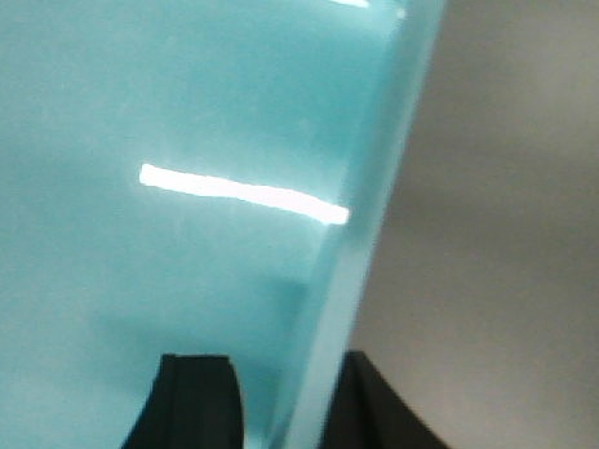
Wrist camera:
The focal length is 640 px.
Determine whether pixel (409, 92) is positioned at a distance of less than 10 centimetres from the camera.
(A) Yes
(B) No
B
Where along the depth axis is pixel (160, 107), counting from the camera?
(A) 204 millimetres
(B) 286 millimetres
A
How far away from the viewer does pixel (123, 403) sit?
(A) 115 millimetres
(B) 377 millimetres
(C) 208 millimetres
C
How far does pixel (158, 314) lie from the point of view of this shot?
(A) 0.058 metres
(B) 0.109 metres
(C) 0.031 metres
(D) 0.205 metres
D
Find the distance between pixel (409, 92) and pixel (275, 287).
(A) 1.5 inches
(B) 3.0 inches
B
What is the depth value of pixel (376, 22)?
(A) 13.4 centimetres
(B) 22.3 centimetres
B
